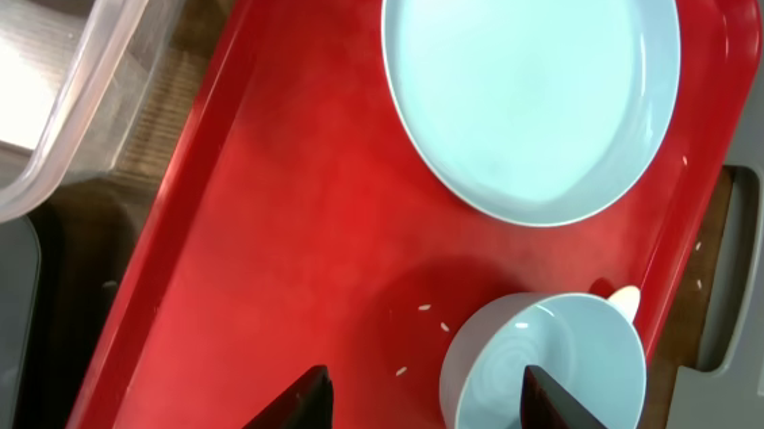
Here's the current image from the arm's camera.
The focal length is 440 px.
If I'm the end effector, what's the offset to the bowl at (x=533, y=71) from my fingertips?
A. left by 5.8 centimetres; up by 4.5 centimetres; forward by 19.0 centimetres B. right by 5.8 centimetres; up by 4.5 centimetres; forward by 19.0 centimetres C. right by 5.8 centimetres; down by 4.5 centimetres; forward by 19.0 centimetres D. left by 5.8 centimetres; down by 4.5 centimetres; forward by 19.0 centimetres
B
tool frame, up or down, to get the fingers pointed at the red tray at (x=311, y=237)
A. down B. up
A
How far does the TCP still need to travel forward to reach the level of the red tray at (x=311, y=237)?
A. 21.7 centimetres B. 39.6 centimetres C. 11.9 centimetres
C
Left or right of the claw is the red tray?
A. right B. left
B
